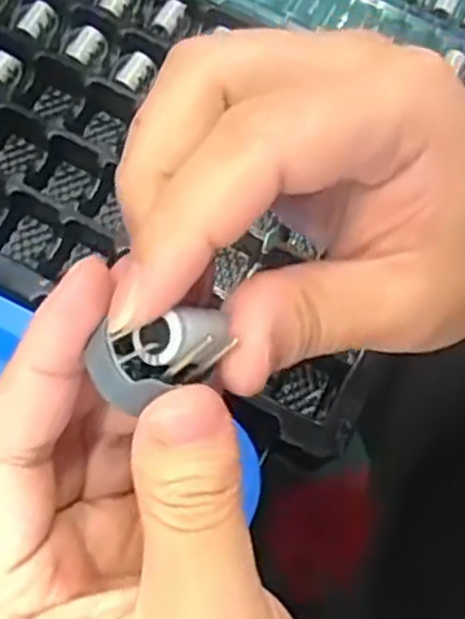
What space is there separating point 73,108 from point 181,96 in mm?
268

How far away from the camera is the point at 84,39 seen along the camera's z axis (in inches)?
16.49

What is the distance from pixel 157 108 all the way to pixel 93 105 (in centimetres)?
26.5

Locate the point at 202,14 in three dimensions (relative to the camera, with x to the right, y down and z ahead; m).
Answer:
(-0.017, -0.171, 0.428)

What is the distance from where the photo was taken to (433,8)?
455 millimetres

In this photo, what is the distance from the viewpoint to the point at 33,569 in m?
0.172

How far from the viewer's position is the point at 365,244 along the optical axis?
0.190 metres

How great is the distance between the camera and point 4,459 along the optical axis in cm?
16.8

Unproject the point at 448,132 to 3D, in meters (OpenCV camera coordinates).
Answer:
(0.049, -0.041, 0.172)

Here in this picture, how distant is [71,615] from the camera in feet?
0.558

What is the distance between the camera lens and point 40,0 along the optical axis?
421 millimetres

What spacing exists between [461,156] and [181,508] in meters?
0.101

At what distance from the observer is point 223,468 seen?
16.5 cm

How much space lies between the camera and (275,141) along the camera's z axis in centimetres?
15.4

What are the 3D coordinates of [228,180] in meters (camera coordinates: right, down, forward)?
(-0.001, -0.027, 0.155)
